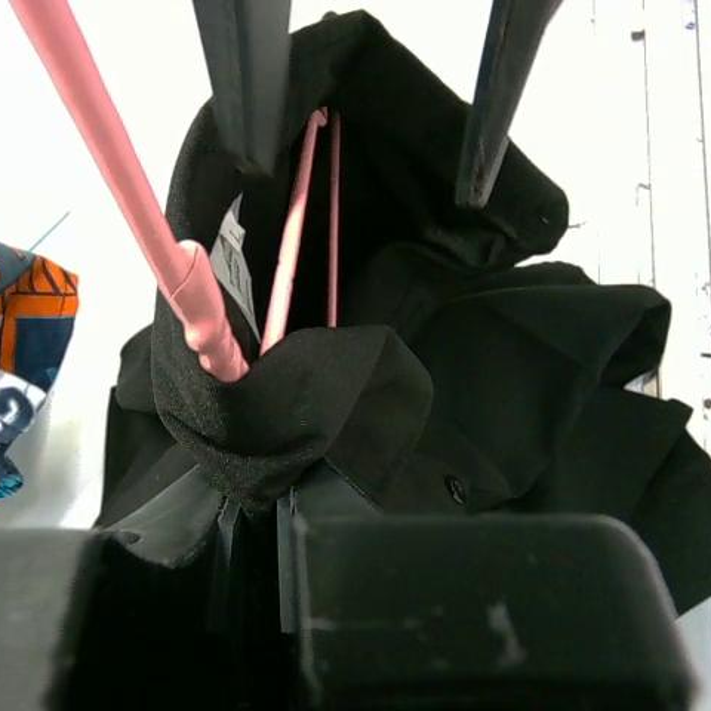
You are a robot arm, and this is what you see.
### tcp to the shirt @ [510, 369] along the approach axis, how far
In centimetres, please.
10

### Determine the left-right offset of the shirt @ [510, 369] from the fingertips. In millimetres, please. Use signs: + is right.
115

